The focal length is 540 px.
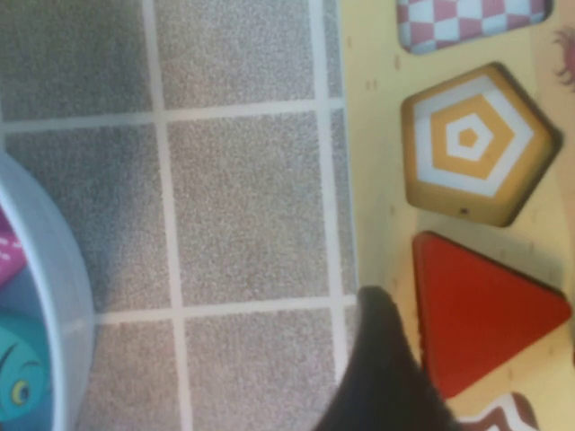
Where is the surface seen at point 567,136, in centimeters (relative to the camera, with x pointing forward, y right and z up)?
(13.0, 6.8, 2.0)

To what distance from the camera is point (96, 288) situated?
0.135 metres

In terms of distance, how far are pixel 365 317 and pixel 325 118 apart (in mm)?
55

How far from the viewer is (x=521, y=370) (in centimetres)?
13.1

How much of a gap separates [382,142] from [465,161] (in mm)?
21

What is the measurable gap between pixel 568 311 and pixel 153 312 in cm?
9.8

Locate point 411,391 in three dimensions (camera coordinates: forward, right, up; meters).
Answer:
(0.073, 0.018, -0.023)

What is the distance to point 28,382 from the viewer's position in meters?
0.122

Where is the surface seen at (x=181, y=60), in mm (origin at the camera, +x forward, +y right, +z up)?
(132, -24, 39)

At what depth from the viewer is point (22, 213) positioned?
0.089m

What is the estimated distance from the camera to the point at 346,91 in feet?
0.425

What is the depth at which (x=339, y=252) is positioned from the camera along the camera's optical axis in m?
0.135

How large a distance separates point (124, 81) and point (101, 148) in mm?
17

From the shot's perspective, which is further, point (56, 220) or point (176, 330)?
point (176, 330)

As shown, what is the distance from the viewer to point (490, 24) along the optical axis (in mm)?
129

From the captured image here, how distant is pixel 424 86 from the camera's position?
0.424ft

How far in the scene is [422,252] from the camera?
0.126 m

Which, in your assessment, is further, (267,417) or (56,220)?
(267,417)

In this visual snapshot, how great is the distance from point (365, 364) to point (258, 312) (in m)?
0.057

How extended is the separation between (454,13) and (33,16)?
3.94 inches
